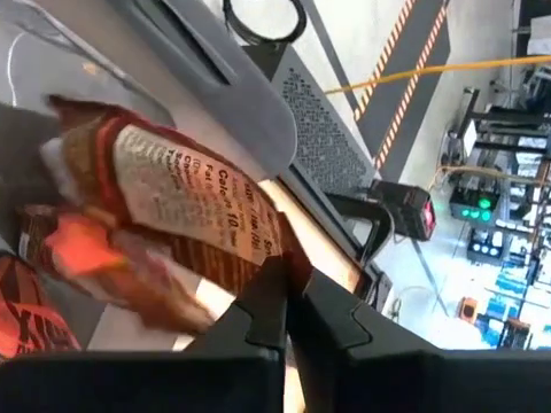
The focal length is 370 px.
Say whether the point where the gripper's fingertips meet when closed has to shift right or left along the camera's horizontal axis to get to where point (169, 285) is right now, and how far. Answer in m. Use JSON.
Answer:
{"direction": "left", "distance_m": 0.038}

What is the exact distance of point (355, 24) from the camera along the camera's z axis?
202.3 centimetres

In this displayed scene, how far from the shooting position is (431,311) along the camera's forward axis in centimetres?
453.4

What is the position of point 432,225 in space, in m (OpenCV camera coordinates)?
(1.076, 0.132, 2.663)

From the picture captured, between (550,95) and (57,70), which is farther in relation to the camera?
(550,95)

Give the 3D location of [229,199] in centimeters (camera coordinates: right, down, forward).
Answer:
(-1.4, -0.2, 11.0)

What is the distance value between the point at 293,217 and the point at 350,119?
6.450 feet

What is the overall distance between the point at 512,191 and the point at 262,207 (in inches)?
189.98

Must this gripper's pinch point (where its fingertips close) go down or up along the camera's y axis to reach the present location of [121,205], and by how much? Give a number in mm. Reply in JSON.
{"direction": "up", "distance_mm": 20}

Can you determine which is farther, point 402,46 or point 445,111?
point 445,111

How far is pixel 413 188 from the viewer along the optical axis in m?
2.39

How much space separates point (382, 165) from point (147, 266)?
2.73m

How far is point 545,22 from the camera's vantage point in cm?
488.3

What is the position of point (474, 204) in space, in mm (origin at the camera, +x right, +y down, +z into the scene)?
(2204, -18, 4312)

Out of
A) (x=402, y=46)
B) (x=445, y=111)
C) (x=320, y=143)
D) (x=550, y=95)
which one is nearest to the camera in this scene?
(x=320, y=143)

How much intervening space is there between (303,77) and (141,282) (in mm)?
731

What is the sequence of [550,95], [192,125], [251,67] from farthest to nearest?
[550,95], [192,125], [251,67]

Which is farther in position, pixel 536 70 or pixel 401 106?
pixel 536 70

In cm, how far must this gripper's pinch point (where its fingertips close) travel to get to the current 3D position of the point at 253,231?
1.5

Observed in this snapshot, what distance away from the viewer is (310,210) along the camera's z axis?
360mm

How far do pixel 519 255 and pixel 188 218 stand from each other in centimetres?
526.0

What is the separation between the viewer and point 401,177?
306.6cm

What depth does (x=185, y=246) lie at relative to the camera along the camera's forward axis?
0.12 metres

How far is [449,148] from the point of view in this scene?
3.97 metres

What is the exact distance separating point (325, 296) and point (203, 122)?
0.16 metres

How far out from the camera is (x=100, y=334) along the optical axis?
209 millimetres

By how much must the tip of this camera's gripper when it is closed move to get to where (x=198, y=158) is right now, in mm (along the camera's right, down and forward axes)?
(-25, -34, 1)
